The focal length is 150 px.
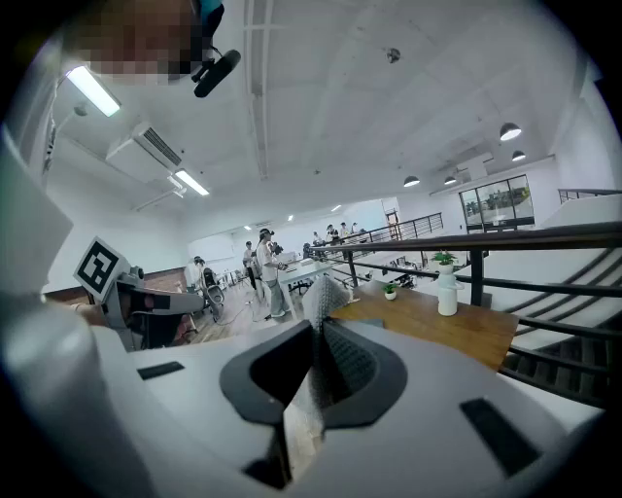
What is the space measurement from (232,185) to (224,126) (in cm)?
198.2

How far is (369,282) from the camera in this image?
43.64 inches

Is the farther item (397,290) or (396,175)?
(396,175)

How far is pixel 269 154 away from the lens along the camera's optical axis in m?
2.99

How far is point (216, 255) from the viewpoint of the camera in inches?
170.15

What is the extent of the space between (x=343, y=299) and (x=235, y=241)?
5.20 m

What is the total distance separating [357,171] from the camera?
415.2 centimetres

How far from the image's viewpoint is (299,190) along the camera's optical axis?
13.192ft

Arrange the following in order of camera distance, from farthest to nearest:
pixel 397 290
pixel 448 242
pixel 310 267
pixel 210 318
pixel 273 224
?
1. pixel 273 224
2. pixel 210 318
3. pixel 310 267
4. pixel 397 290
5. pixel 448 242

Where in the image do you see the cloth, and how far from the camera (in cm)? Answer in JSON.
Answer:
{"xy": [320, 291], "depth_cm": 10.5}

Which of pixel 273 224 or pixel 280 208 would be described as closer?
pixel 280 208

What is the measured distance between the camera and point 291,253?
13.635ft

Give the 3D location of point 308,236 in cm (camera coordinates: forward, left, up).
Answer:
(501.1, 17.9, 38.3)

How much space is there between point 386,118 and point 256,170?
10.927 feet

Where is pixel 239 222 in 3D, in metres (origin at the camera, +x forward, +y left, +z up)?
(3.873, 2.095, 0.728)

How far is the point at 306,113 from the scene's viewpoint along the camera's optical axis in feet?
6.97

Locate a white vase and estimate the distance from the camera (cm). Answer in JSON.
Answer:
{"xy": [446, 291], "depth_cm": 43.7}

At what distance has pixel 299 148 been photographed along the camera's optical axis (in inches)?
120.95

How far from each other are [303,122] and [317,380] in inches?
133.10
